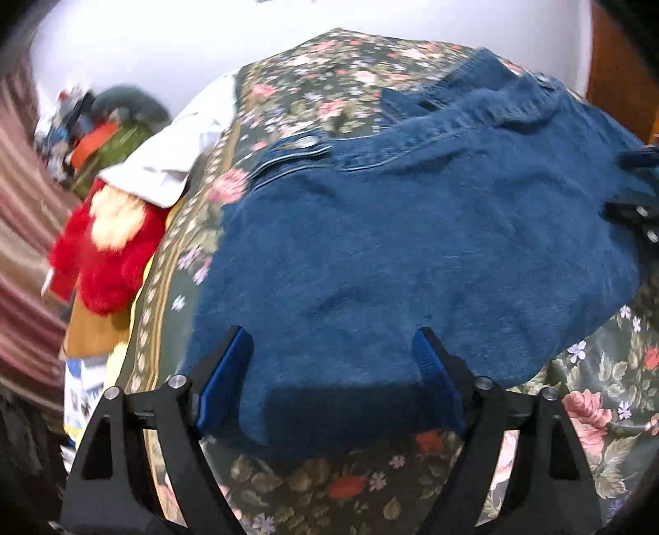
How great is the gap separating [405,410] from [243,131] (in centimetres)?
40.2

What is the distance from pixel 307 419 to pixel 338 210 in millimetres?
131

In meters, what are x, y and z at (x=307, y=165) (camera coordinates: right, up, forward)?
(-0.018, 0.077, 0.185)

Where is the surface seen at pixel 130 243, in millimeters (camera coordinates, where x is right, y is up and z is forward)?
(-294, 33, 286)

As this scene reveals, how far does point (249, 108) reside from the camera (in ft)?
1.215

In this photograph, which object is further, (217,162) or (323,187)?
(217,162)

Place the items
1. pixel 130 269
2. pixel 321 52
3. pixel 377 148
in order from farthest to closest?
pixel 321 52
pixel 130 269
pixel 377 148

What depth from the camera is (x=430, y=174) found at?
0.588 feet

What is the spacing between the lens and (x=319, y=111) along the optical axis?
13.73 inches

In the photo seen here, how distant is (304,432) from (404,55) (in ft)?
2.187

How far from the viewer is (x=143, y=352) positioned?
0.145 meters

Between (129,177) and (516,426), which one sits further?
(129,177)

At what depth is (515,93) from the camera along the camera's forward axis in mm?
162

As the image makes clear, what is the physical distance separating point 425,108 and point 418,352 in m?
0.242

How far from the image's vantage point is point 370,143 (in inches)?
7.57

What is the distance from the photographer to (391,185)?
0.179m

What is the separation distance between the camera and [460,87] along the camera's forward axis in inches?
7.88
